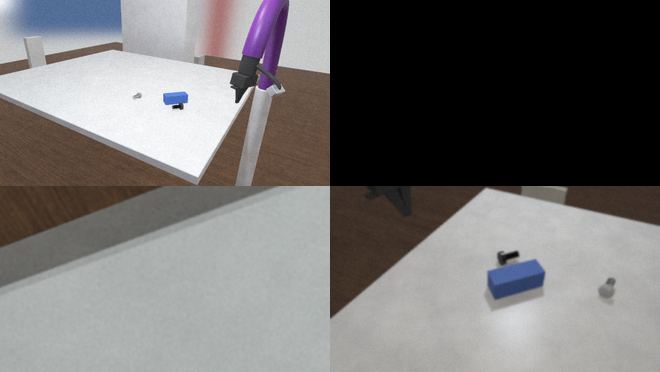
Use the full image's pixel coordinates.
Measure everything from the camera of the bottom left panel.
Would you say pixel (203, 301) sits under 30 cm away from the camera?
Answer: Yes
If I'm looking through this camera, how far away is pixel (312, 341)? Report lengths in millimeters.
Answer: 241
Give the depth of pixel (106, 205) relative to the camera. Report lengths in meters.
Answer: 1.150
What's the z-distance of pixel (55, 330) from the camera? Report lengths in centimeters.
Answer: 22.0
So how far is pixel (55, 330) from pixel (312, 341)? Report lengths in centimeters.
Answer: 11.0
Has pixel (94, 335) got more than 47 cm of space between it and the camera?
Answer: No
